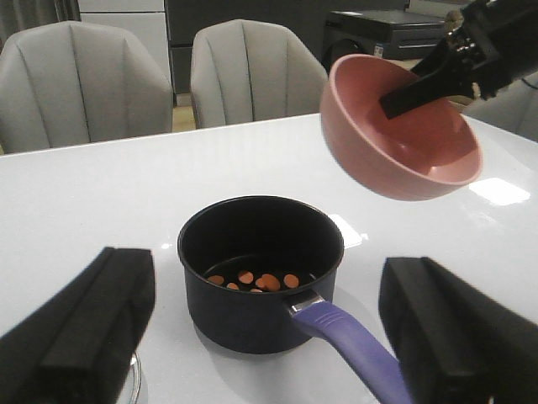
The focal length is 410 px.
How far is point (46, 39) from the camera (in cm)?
116.6
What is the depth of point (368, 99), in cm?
36.0
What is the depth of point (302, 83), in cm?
139.6
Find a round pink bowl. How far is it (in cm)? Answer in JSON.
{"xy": [419, 155], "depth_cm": 35.6}
